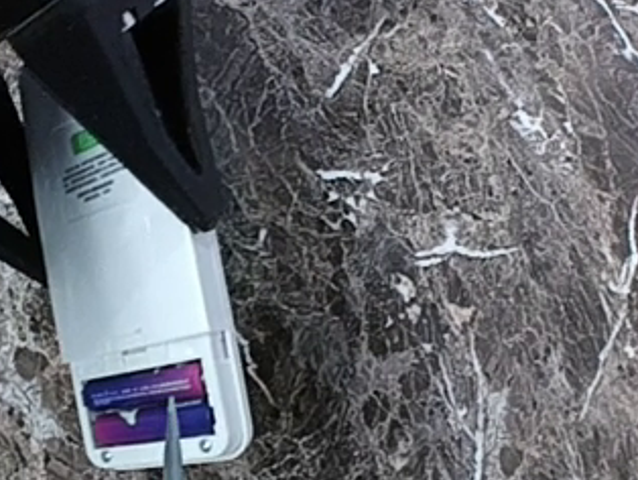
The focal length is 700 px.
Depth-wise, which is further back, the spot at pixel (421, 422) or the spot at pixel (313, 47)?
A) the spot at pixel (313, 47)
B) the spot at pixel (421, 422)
A) the spot at pixel (313, 47)
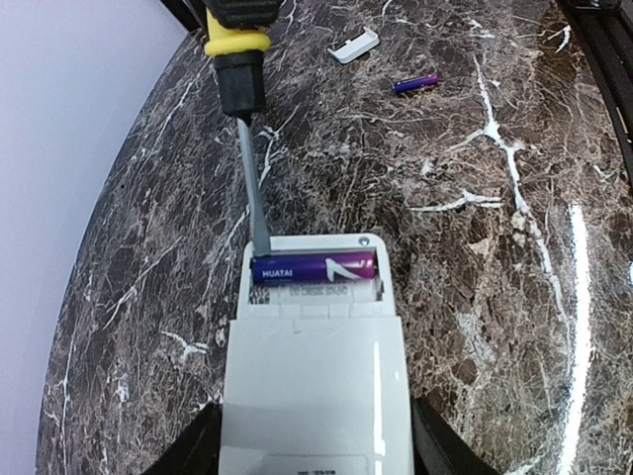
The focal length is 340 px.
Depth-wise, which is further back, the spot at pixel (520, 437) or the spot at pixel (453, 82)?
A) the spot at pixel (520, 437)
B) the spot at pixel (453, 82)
B) the spot at pixel (453, 82)
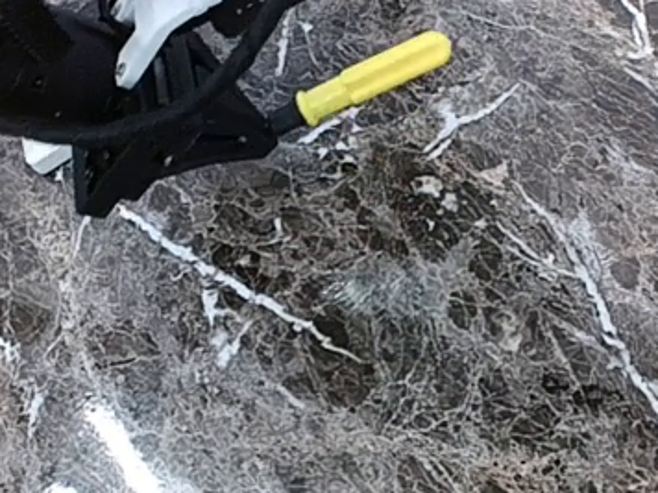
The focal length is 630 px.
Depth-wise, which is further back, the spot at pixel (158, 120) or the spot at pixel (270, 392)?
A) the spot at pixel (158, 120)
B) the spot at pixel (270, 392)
B) the spot at pixel (270, 392)
